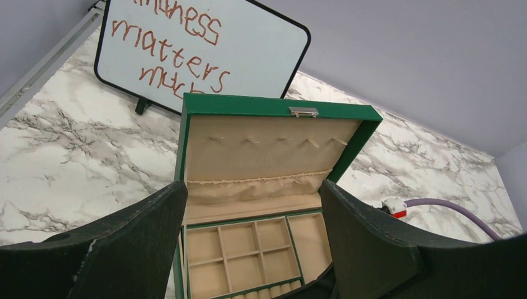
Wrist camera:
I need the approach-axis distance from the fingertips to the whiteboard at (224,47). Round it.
31 centimetres.
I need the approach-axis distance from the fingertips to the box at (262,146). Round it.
12 centimetres.
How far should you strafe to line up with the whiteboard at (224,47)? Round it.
6 centimetres left.
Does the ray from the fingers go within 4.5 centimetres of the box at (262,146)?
No.
